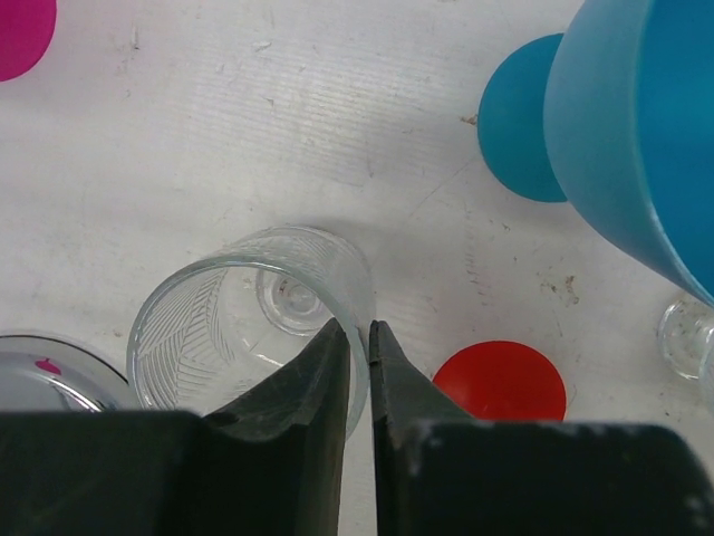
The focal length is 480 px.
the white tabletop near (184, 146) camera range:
9 inches
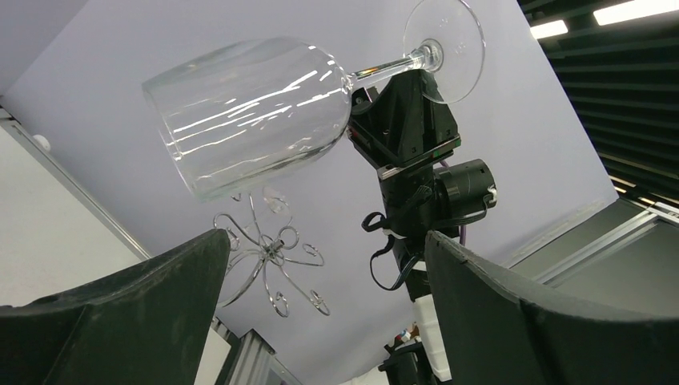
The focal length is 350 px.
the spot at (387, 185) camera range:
14 inches
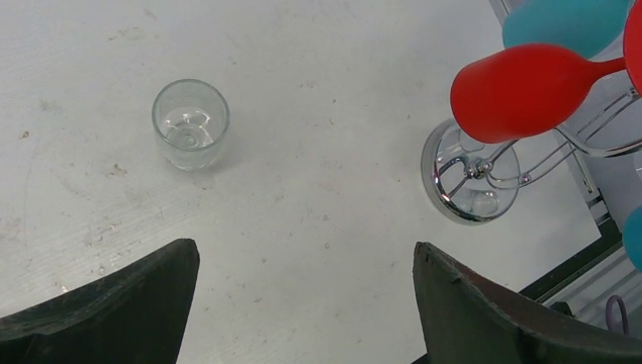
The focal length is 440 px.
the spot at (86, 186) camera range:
18 inches
